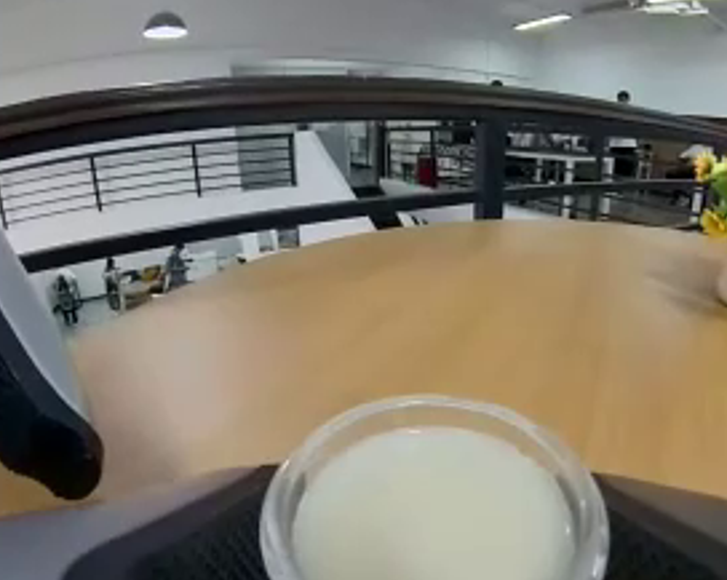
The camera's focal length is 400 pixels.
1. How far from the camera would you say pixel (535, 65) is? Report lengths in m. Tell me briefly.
Looking through the camera, pixel (535, 65) is about 5.67 meters away.
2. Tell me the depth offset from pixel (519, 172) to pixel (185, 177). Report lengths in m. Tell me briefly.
Pixel (185, 177) is more remote from the camera than pixel (519, 172) by 1.28 meters.
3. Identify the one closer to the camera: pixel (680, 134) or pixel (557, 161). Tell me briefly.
Comparing how far pixel (680, 134) and pixel (557, 161) are from the camera, the nearer is pixel (680, 134).
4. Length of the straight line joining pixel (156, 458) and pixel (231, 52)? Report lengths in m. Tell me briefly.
Between pixel (156, 458) and pixel (231, 52), the distance is 6.23 meters.
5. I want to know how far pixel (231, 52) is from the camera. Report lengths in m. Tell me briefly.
The distance between the lens and pixel (231, 52) is 5.11 meters.
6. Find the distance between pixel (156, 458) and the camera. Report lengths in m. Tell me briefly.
Seen from the camera, pixel (156, 458) lies at a depth of 0.18 meters.
